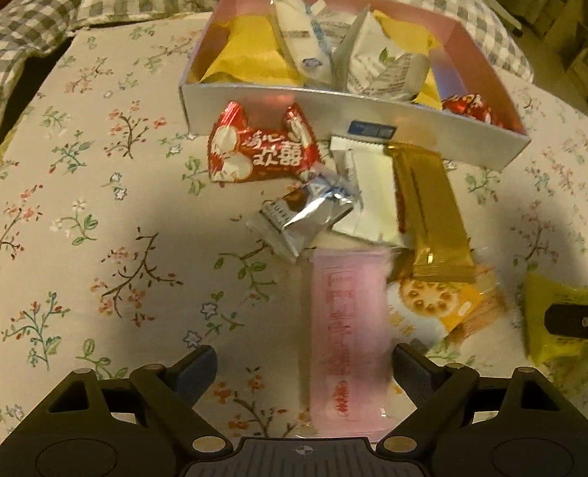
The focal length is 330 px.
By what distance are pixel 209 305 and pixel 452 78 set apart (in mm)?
322

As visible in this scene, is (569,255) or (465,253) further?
(569,255)

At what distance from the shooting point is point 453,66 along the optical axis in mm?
299

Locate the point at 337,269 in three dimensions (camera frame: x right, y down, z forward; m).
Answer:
(0.021, 0.015, 0.156)

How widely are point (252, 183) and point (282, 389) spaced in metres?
0.125

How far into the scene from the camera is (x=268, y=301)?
174 millimetres

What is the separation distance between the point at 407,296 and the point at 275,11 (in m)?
0.225

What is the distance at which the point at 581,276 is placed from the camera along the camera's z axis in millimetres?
202

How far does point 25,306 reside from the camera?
151 millimetres

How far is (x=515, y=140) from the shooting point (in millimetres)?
197

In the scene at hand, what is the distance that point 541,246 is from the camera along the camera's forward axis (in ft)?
0.682

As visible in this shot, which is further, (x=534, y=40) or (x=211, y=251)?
(x=534, y=40)

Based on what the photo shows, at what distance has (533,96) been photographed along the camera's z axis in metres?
0.318

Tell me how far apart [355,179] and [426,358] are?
11.9 cm

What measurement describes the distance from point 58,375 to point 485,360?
25.6cm

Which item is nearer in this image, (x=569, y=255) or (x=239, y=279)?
(x=239, y=279)

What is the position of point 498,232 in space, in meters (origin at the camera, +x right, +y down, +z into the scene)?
(0.150, -0.008, 0.207)

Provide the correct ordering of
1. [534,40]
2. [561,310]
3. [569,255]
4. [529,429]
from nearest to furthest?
[529,429]
[561,310]
[569,255]
[534,40]

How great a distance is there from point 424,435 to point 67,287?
0.646ft

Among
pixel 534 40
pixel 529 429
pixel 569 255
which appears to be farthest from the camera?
pixel 534 40

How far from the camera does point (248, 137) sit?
187 millimetres

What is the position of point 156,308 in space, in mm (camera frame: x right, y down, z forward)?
(-76, 37, 164)

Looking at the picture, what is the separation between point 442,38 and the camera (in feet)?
0.997
